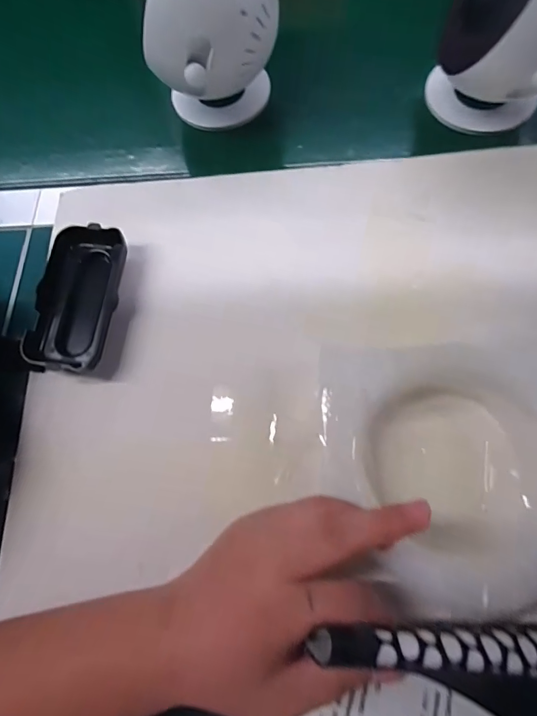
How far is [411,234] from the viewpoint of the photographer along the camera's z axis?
30.3cm

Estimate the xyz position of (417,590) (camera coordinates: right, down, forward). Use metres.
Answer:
(0.076, 0.115, 0.209)

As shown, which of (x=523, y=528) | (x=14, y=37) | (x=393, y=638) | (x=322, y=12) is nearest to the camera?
(x=393, y=638)

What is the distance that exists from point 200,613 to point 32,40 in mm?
829

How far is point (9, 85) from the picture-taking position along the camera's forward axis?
1.946ft

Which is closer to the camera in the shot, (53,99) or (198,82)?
(198,82)

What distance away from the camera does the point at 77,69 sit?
683mm

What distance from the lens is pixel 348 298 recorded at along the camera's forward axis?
307mm

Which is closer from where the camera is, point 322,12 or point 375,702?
point 375,702

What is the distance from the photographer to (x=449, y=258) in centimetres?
29.2

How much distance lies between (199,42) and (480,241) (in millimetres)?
255

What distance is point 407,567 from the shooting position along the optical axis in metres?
0.21

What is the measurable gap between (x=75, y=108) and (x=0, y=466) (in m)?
0.73

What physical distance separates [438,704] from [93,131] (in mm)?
947

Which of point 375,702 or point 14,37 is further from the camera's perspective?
point 14,37

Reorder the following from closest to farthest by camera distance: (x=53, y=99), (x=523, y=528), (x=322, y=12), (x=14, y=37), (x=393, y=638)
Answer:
(x=393, y=638) < (x=523, y=528) < (x=322, y=12) < (x=14, y=37) < (x=53, y=99)

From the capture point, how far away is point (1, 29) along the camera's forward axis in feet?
1.80

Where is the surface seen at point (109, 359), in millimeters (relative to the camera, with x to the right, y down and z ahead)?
(-117, -1, 292)

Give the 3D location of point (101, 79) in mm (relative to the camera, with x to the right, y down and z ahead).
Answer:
(-325, -550, 725)

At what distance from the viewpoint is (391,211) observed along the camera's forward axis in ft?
1.02

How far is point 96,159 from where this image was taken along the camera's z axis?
793 mm

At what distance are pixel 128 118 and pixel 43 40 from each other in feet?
0.67

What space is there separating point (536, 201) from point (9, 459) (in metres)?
0.43
